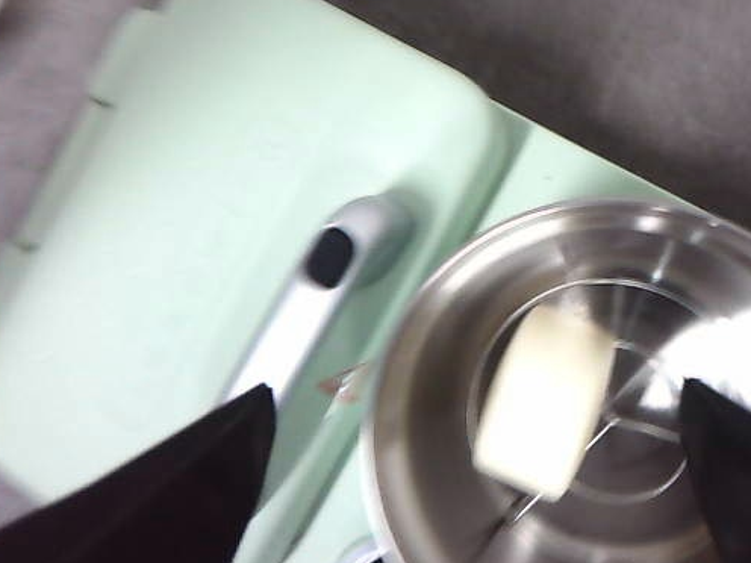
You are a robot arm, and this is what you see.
Prompt: Is the smooth bun seen at (x=542, y=400) to your left, gripper-wise?
a. Yes
b. No
Response: b

Prompt: how far forward along the gripper's axis is the smooth bun seen at (x=542, y=400) relative to the finger tips
a. 0.076m
b. 0.041m
Response: a

